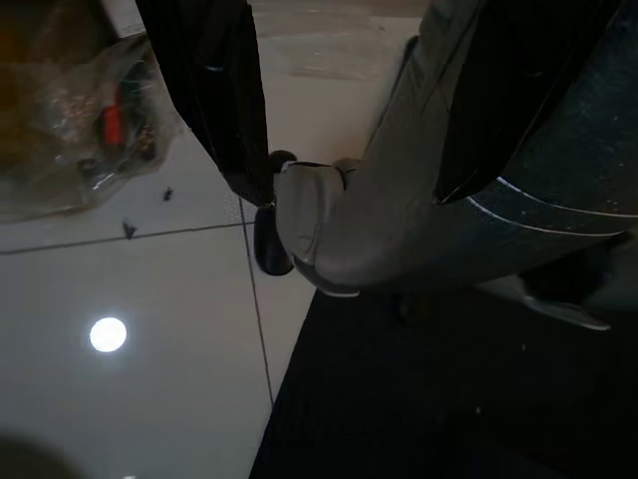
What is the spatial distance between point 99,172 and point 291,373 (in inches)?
15.10

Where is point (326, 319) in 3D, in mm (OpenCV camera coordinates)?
(13, 112, 600)

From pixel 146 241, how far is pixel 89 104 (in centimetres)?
18.4

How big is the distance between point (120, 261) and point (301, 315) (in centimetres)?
26.8

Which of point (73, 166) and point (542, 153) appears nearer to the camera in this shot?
point (542, 153)

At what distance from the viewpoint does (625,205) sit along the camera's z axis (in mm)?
112

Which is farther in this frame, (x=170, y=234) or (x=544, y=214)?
(x=170, y=234)

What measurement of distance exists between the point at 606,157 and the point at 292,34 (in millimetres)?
614

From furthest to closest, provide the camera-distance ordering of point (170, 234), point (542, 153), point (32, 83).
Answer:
1. point (170, 234)
2. point (32, 83)
3. point (542, 153)

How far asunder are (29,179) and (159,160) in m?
0.156

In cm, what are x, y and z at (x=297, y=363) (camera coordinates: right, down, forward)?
(-3.0, 17.4, 58.2)

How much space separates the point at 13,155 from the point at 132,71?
0.180 meters

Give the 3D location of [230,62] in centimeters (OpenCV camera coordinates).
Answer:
(-1.6, -3.3, 7.0)

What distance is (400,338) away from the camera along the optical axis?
636 millimetres

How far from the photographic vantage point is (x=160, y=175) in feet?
1.789

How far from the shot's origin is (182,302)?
55.0 centimetres

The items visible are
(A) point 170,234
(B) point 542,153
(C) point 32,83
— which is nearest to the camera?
(B) point 542,153

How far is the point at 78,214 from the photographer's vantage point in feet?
1.653

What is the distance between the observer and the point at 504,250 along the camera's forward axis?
0.138m

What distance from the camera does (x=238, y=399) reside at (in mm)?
563

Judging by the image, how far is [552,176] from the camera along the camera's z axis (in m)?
0.108

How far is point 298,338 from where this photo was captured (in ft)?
1.922

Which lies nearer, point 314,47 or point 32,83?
point 32,83
